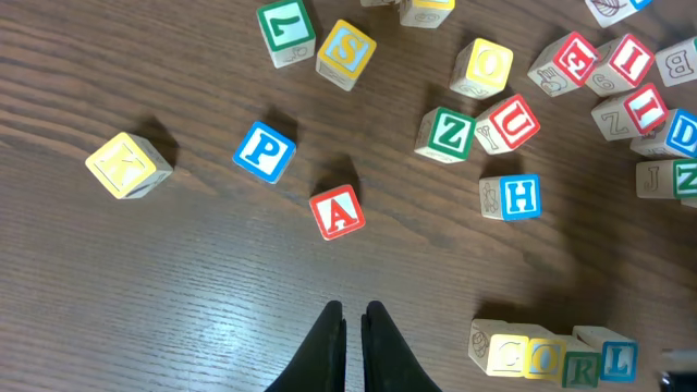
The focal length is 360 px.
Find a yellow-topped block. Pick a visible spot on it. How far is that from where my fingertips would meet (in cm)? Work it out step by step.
Where the fingertips would meet: at (347, 321), depth ≈ 9.5 cm
Yellow-topped block: at (346, 50), depth ≈ 23.1 cm
Ahead = object depth - fingertip depth = 23.1 - 9.5 = 13.6 cm
Right of the fingertips ≈ -0.2 cm
Down from the fingertips ≈ -12.9 cm
Straight-line distance = sqrt(ahead^2 + right^2 + down^2) = sqrt(13.6^2 + (-0.2)^2 + (-12.9)^2) = 18.7 cm
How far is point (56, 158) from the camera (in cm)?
23.6
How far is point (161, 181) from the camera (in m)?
0.24
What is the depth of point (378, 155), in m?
0.27
